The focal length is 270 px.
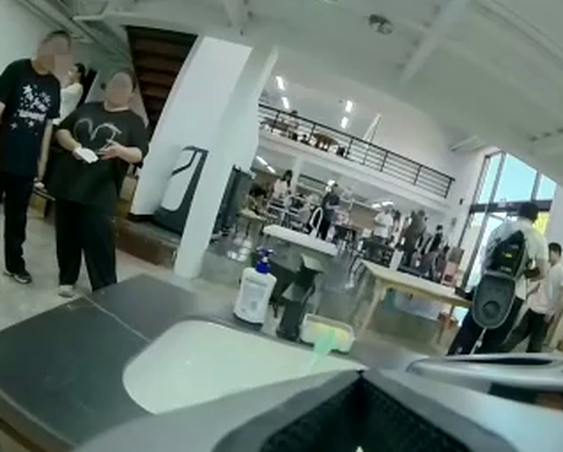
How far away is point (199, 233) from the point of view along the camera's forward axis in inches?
103.82

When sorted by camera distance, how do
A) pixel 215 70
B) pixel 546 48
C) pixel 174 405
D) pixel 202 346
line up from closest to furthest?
pixel 174 405 < pixel 202 346 < pixel 546 48 < pixel 215 70

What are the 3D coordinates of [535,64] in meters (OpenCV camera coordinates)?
(1.768, -1.279, 1.238)

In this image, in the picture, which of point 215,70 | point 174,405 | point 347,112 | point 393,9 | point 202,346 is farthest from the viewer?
point 347,112

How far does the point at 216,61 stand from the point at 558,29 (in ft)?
10.337

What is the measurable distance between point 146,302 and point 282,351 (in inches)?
11.41

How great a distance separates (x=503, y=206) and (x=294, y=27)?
11.582ft

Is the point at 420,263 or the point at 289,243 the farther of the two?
the point at 420,263

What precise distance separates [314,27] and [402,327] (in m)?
3.209

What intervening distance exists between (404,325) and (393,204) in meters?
1.753

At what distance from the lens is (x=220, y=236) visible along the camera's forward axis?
3.198 meters

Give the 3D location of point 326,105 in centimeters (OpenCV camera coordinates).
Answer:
(61.0, -181.9, 382.2)

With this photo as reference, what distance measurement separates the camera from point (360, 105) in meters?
3.634

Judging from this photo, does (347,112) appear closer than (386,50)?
No

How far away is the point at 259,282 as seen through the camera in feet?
1.906

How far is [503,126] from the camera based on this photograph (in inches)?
82.64

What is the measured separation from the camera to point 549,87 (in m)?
1.307

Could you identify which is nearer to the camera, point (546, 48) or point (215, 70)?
point (546, 48)

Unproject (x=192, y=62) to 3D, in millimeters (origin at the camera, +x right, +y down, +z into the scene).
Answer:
(-1018, -1714, 2701)

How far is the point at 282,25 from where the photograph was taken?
8.045 feet

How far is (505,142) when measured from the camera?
6.970 ft

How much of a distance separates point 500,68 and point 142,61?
451.4cm

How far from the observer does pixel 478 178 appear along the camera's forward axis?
315.6 centimetres
